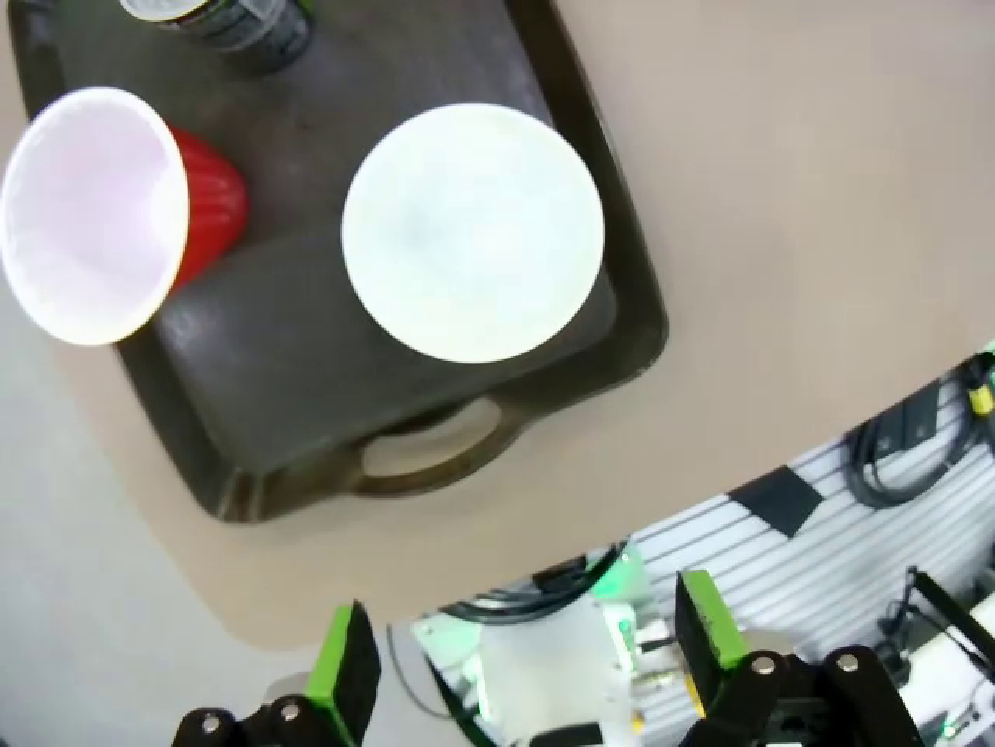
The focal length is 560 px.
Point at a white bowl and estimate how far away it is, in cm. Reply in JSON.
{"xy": [474, 218], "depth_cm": 23.3}
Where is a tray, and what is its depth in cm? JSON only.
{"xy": [268, 380], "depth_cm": 30.0}
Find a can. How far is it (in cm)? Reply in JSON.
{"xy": [260, 35], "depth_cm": 19.3}
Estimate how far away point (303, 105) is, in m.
0.253
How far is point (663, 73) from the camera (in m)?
0.266
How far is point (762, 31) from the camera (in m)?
0.259
